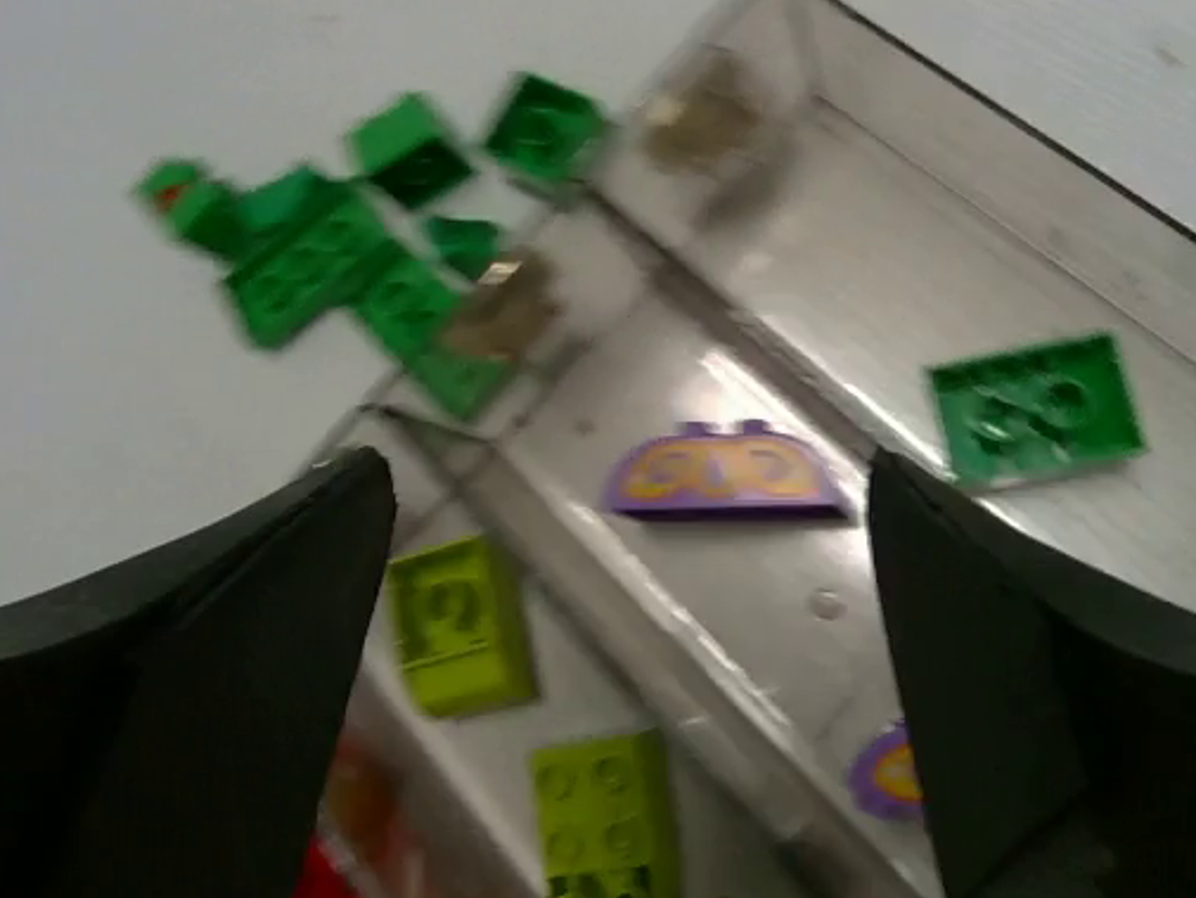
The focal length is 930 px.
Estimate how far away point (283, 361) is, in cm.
33.2
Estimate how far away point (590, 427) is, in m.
0.291
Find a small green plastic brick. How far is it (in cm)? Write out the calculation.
Location: (465, 645)
Endpoints: (444, 545), (477, 712)
Size in the image = √((477 − 444)² + (712 − 545)²) = 170 px
Actual size ≈ 4.9 cm
Depth = focal length × actual size / size in the image = 930 × 4.9 / 170 = 26.8 cm
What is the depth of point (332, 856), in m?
0.218
